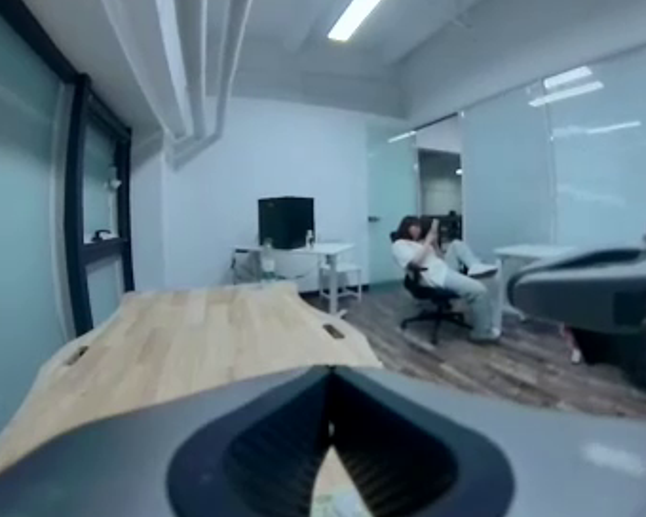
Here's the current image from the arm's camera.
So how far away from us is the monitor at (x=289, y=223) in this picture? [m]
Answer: 2.58 meters.
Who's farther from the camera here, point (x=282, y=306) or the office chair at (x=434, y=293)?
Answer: The office chair at (x=434, y=293).
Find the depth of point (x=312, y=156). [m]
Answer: 3.50 meters.
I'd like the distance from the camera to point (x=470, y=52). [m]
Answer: 2.75 meters.
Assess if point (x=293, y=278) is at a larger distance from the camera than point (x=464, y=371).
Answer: Yes.
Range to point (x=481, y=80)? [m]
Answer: 2.74 meters.
